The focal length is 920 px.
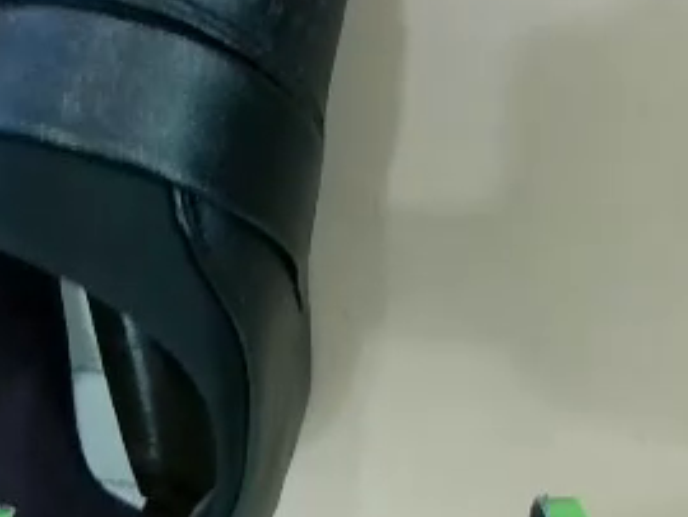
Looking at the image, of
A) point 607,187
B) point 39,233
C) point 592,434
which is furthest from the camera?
point 592,434

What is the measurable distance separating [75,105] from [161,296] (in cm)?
3.1

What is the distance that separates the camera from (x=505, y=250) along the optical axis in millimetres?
223

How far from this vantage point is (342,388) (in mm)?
249

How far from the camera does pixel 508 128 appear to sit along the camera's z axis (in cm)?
21.0

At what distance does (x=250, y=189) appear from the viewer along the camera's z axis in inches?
5.77

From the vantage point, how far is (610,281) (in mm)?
219

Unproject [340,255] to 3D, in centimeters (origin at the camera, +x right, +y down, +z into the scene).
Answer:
(-0.1, -0.1, 23.3)

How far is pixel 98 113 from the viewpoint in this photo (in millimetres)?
131

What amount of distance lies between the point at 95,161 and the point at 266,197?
0.030 metres

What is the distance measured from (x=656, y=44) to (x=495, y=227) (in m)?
0.058

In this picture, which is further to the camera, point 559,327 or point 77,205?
point 559,327

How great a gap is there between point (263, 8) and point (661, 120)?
10.0 cm

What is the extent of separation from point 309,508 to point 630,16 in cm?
16.5

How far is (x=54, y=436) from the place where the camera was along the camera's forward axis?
0.204m

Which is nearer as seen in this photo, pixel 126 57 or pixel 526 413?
pixel 126 57

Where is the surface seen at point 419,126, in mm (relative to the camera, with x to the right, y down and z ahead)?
(18, -31, 214)

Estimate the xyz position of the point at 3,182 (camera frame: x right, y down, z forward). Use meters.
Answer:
(-0.049, -0.011, 0.129)

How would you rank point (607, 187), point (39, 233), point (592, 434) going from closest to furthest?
point (39, 233) → point (607, 187) → point (592, 434)

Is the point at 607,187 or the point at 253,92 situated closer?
the point at 253,92

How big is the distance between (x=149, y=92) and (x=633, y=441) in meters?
0.164

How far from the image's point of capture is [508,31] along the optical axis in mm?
201

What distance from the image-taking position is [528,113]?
207 millimetres
